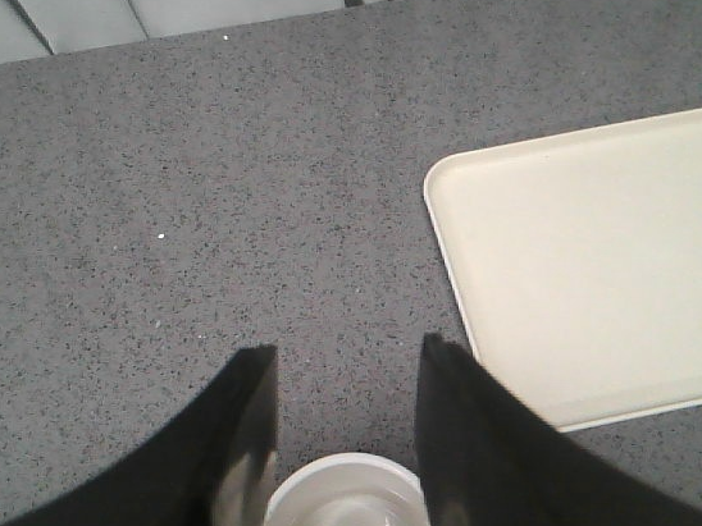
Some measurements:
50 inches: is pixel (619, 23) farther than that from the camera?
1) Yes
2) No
2
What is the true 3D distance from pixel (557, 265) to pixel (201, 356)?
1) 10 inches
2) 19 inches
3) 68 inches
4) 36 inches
1
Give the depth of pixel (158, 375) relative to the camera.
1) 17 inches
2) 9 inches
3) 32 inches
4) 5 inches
1
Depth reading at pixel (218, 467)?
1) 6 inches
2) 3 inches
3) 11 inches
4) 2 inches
2
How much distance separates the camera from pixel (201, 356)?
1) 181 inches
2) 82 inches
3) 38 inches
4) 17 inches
4
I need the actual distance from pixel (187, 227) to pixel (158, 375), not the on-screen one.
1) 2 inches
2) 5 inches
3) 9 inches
2
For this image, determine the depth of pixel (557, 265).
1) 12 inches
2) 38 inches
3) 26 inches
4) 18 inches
4
